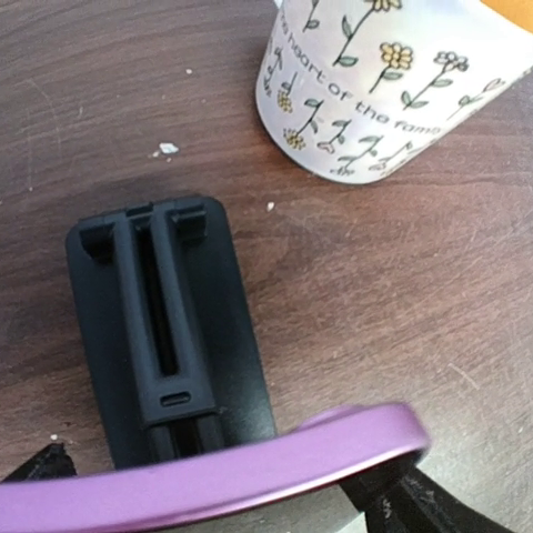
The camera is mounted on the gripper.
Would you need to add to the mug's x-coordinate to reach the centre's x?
No.
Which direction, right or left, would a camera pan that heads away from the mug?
Left.
